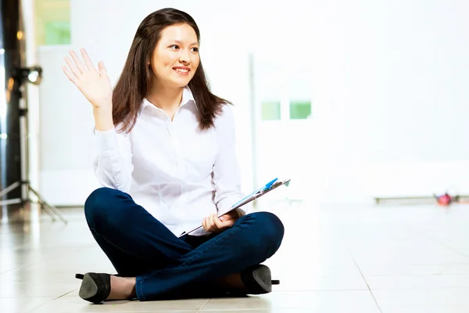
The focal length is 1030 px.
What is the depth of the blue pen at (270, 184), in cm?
258.1
